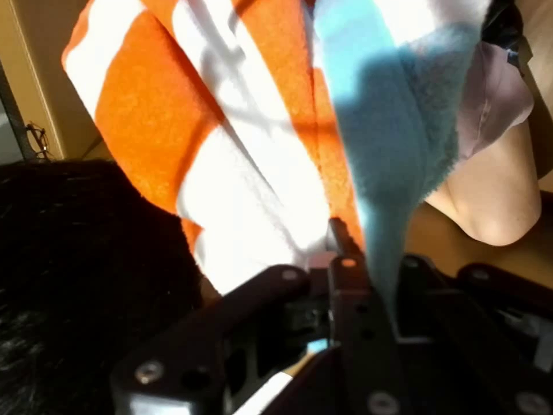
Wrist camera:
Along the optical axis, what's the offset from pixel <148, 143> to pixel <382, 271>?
about -6.6 cm

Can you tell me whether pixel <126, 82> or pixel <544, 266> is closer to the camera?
pixel <126, 82>

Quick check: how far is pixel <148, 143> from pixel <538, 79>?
about 72.2 cm

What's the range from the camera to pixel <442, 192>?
about 76.6 cm

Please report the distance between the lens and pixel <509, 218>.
about 68.3 cm

